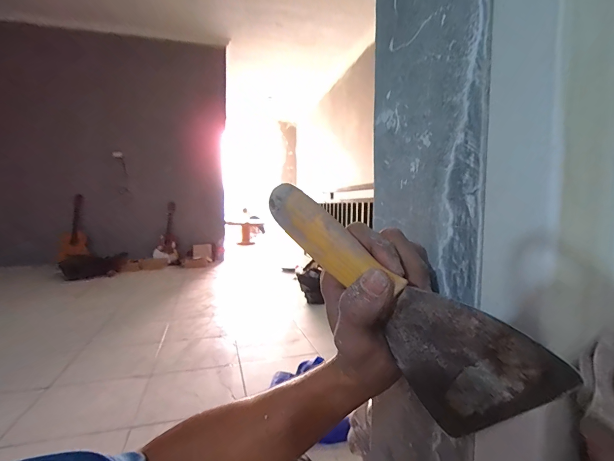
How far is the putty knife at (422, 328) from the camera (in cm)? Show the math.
Opposite edges: (270, 192), (574, 388)
Real size across the line of sight ≈ 22.3 cm
Size in the image = √((574 - 270)² + (388 - 192)²) = 362 px
Focal length ≈ 340 px
Depth = focal length × real size / size in the image = 340 × 22.3 / 362 = 20.9 cm
